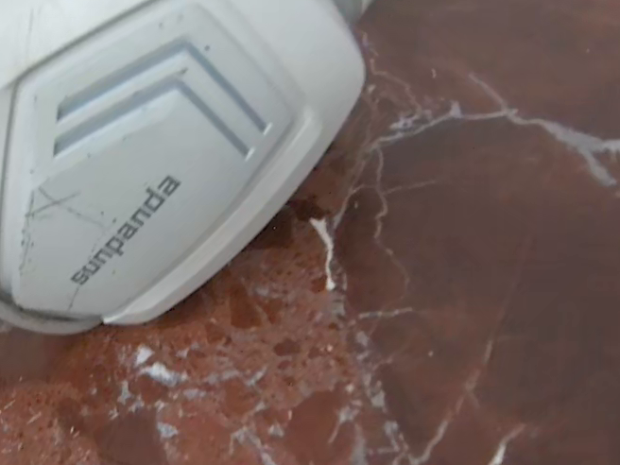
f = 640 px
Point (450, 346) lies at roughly 18.4 cm from the camera.
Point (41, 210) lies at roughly 13.7 cm from the camera.
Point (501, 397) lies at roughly 17.5 cm from the camera.
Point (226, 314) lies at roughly 19.5 cm from the camera.
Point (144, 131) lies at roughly 13.7 cm from the camera.
